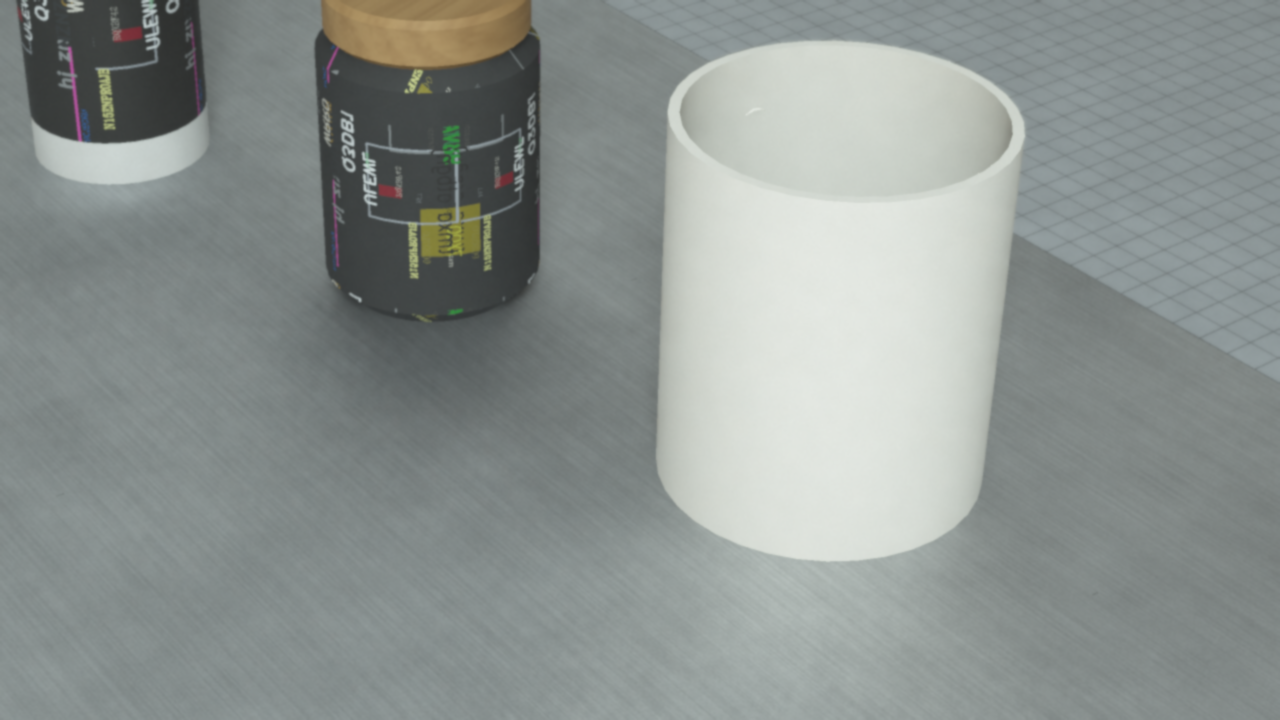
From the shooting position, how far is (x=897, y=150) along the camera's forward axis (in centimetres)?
65.6

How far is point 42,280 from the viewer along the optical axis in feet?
2.422

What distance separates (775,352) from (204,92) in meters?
0.288

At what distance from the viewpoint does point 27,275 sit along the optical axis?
74.1cm

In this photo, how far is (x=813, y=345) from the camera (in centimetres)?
59.3

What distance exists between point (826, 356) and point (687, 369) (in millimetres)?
44

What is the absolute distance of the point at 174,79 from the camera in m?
0.783

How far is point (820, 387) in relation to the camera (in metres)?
0.600

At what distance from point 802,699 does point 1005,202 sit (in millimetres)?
132

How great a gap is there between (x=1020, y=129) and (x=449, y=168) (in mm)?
173

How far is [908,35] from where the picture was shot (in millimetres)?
2413

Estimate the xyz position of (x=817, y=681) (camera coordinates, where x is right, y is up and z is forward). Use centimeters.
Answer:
(4.3, -7.9, 58.8)

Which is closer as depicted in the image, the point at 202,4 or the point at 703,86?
the point at 703,86

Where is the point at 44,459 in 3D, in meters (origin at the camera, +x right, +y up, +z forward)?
(-0.163, -0.027, 0.659)

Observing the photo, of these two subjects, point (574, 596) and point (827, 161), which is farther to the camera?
point (827, 161)

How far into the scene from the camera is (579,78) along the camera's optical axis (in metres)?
0.866
